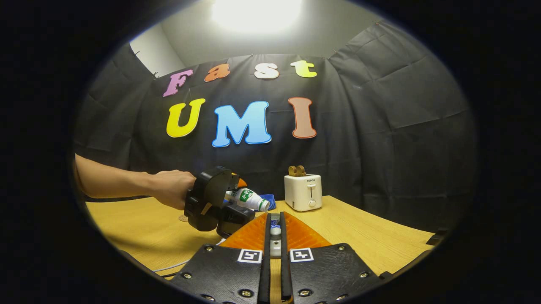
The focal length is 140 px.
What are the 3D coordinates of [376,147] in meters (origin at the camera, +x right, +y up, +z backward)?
(0.545, 0.049, -0.538)

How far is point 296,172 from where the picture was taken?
1.985 ft

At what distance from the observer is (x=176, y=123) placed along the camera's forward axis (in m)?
0.737

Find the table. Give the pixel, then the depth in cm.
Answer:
(359,236), 21.3 cm

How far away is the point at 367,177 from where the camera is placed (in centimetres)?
57.0

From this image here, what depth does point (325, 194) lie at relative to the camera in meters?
0.727

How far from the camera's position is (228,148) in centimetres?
75.2

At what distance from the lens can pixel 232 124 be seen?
77.0cm

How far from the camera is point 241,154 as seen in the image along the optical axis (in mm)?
751

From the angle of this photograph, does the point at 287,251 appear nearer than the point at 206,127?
Yes

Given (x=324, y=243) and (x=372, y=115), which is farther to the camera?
(x=372, y=115)

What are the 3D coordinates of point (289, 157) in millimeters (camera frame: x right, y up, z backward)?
(108, -15, -770)

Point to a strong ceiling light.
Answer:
(258, 12)

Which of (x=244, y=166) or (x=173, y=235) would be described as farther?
(x=244, y=166)

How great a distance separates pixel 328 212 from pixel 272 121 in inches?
24.70

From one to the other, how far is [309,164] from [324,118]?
0.354 meters

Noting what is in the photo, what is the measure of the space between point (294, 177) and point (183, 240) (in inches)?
19.37

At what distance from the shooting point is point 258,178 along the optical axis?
2.449 ft

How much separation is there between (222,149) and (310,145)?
527 mm

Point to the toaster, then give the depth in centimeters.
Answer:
[302,192], 50.0 centimeters
